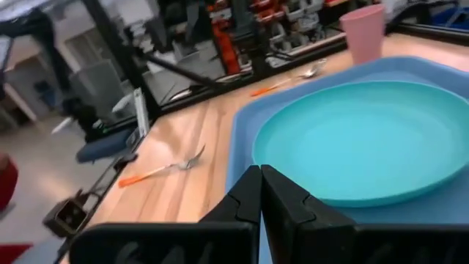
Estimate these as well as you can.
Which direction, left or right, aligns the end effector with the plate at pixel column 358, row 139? Right
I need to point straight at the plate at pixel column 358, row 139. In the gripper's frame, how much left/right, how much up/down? 15.9 centimetres right / 6.7 centimetres down
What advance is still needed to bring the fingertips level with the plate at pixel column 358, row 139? 20.8 centimetres
